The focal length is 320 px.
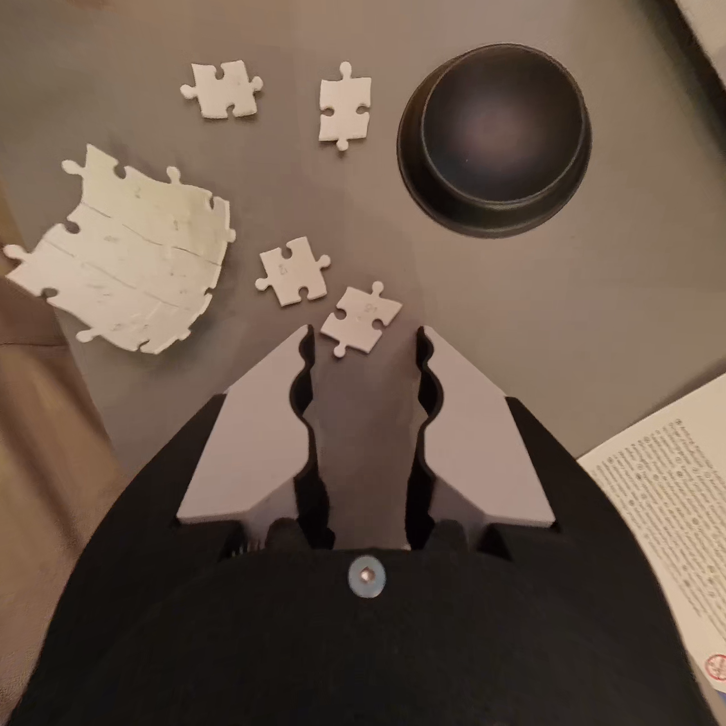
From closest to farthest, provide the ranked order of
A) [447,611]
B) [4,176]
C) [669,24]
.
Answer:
[447,611] → [669,24] → [4,176]

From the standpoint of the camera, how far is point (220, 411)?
0.086m

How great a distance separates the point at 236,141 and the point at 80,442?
197 millimetres

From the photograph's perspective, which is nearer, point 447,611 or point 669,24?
point 447,611

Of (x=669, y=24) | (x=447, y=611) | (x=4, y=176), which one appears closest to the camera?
(x=447, y=611)

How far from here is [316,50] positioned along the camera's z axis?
0.158 metres

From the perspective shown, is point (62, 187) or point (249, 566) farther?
point (62, 187)

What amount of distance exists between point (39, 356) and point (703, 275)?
38.5 centimetres

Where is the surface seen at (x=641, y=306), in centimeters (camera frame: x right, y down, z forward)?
(13.2, -2.7, 14.7)

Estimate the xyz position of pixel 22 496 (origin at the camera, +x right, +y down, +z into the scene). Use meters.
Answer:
(-0.186, 0.073, 0.176)

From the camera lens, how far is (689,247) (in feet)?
0.479

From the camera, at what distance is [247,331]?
16.0 cm

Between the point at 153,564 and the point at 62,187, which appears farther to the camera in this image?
the point at 62,187

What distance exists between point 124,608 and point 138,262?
0.517ft

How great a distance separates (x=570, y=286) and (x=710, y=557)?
13.9 centimetres

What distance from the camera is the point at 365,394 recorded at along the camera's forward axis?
156 millimetres

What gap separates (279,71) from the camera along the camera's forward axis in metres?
0.159

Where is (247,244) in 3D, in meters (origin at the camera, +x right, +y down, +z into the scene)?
(-0.058, -0.060, 0.160)

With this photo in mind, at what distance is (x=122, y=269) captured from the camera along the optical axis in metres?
0.157

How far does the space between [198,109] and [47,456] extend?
21.3cm

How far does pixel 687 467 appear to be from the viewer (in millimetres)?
144

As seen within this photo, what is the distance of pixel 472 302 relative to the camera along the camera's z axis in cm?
15.3
